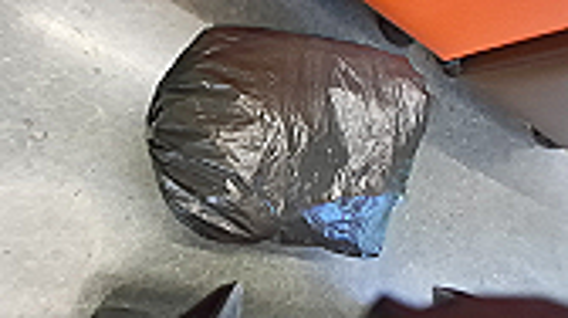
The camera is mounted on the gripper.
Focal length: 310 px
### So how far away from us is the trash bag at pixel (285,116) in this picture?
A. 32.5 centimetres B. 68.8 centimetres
A

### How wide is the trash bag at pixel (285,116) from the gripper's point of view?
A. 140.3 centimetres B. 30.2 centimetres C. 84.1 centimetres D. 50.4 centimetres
B

